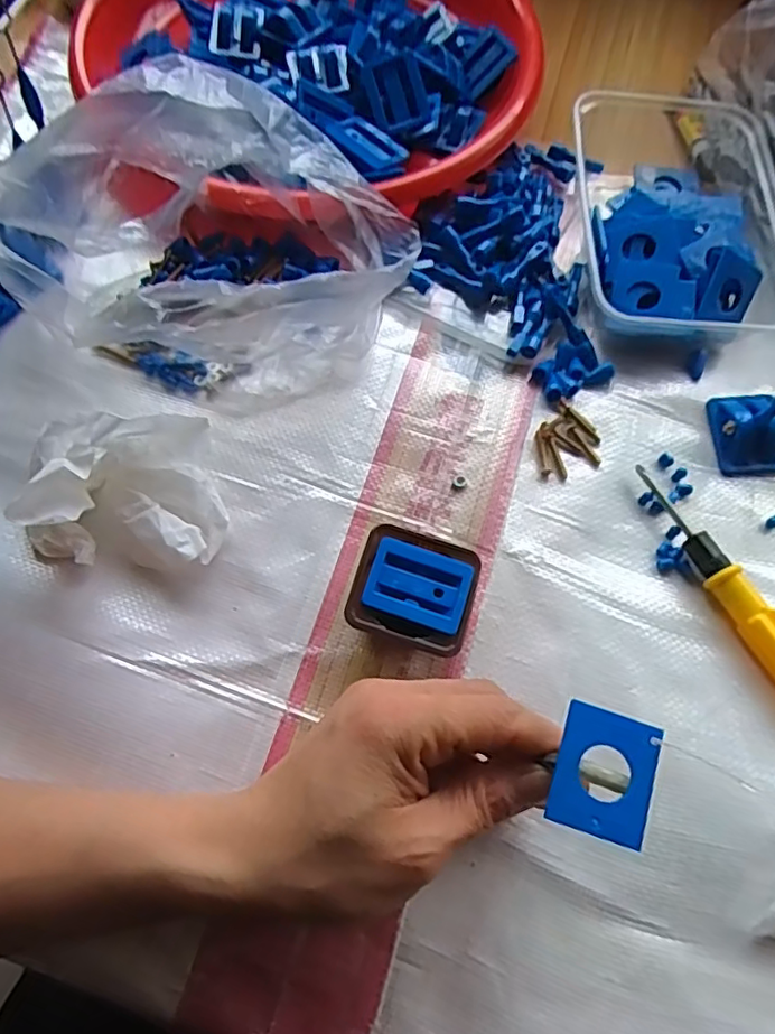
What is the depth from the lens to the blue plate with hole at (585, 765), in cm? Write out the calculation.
Edge pixels: (619, 713), (590, 836)
True size across the view ≈ 4.2 cm
Size in pixels = √((619 − 590)² + (836 − 713)²) = 126 px
Focal length ≈ 660 px
Distance from the camera = focal length × true size / size in pixels = 660 × 4.2 / 126 = 22.0 cm
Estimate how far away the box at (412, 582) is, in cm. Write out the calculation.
Edge pixels: (355, 571), (472, 609)
True size across the view ≈ 5.8 cm
Size in pixels = √((472 − 355)² + (609 − 571)²) = 123 px
Distance from the camera = focal length × true size / size in pixels = 660 × 5.8 / 123 = 31.1 cm
